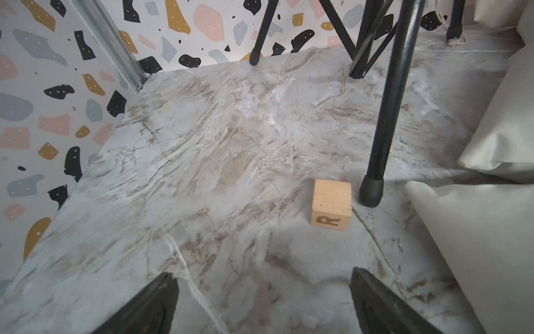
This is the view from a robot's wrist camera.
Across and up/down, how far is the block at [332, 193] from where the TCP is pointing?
Move 0.057 m right and 0.005 m up.

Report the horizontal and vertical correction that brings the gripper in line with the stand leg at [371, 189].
You'd go 0.091 m right and 0.006 m up.

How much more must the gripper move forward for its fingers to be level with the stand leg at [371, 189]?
0.072 m or so.

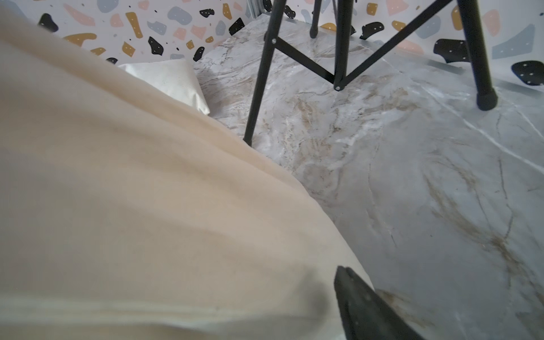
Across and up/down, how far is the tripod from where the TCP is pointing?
Move 0.273 m right and 0.056 m up.

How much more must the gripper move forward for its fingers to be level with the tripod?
0.191 m or so.

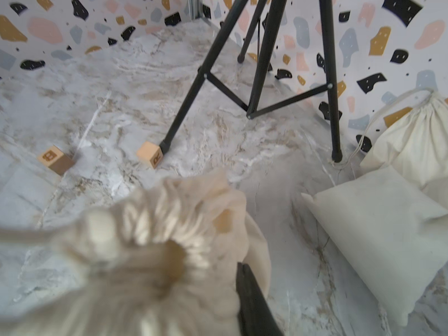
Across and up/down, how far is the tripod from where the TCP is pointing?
Move 0.057 m right and 0.143 m up.

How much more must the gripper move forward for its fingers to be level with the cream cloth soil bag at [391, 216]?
0.120 m or so.

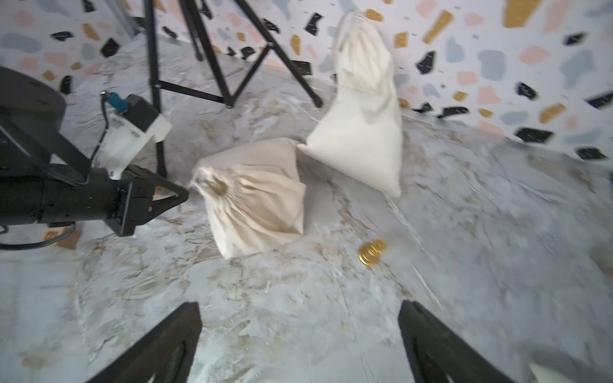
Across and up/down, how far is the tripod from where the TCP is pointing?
Move 0.160 m left and 0.152 m up.

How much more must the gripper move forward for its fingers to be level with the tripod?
0.318 m or so.

